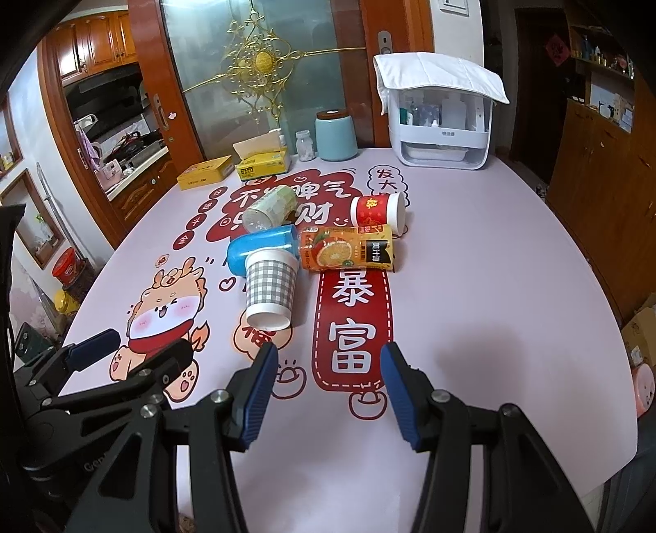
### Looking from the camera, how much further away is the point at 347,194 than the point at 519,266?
Around 0.179 meters deeper.

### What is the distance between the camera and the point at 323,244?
The depth is 0.319 meters.

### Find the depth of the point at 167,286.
0.392 meters or so.

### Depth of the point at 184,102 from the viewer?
The depth is 0.571 meters.

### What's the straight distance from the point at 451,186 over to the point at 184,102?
Approximately 0.854 meters.

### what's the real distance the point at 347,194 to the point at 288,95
Somewhere around 0.427 meters.

